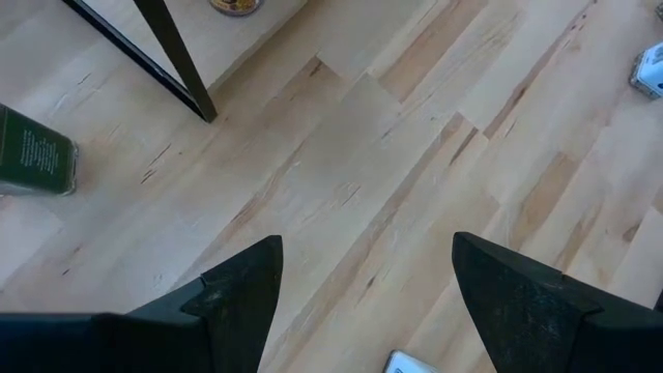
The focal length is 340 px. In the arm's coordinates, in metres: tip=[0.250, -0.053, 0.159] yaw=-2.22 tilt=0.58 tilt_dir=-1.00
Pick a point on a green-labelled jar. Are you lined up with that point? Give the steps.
Green-labelled jar: pixel (37, 155)
Where the gripper would land: (301, 251)
Offset right in the picture ≈ -0.171 m
Offset up in the picture ≈ 0.058 m
Picture right, in the arm's axes = (cos(yaw), sin(yaw)) = (cos(-2.22), sin(-2.22)) = (-0.605, -0.797)
Picture up, in the arm's axes = (-sin(yaw), cos(yaw)) = (0.797, -0.605)
Move = offset right × picture right + offset up × picture up = -0.171 × (-0.605, -0.797) + 0.058 × (0.797, -0.605) = (0.150, 0.101) m
Goal = tip + move = (0.250, -0.053) + (0.150, 0.101) = (0.400, 0.048) m
Distance to move = √(0.150² + 0.101²) = 0.181 m
Lined up (within 0.02 m)? 0.181 ≥ 0.02, so no
